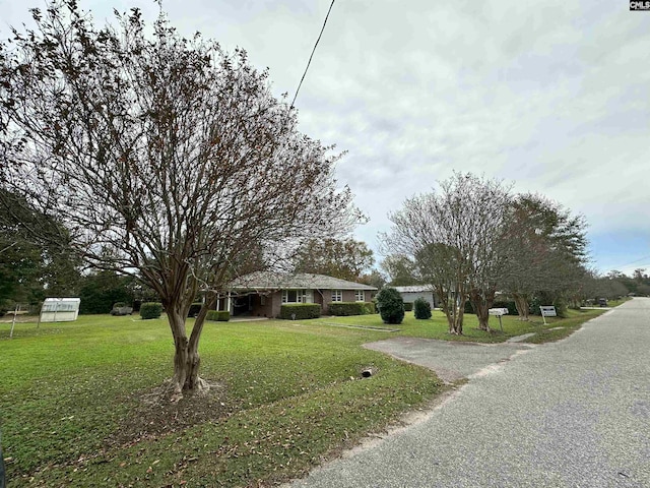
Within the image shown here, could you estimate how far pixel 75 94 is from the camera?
13.1 feet

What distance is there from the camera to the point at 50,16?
3.74m

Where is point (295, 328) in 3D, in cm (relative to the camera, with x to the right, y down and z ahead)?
(-150, 423, 1559)

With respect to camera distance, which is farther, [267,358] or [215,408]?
[267,358]

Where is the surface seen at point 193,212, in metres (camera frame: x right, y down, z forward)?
(-2.13, -0.50, 5.06)

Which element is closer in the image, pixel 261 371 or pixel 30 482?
pixel 30 482

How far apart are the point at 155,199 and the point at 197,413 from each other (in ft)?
11.2

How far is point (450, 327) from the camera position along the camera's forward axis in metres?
13.6

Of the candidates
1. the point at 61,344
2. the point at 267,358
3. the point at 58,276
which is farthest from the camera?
the point at 61,344

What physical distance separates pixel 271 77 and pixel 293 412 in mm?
5461

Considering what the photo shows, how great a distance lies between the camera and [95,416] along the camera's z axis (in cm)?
468

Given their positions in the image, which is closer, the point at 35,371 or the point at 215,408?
the point at 215,408

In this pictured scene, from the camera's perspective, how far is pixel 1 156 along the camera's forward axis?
12.4 feet

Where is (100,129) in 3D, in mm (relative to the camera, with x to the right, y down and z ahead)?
(-2942, -1494, 4082)

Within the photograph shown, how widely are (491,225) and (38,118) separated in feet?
44.5

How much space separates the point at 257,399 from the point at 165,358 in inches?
169

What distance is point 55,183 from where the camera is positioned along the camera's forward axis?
14.0ft

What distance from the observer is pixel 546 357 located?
8.32 m

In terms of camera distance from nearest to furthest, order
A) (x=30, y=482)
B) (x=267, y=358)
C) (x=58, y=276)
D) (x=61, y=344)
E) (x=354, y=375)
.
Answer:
1. (x=30, y=482)
2. (x=58, y=276)
3. (x=354, y=375)
4. (x=267, y=358)
5. (x=61, y=344)

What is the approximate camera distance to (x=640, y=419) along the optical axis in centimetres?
412

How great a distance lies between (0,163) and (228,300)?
18.5 m

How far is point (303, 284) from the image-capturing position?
8195 mm

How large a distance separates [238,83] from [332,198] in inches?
97.0
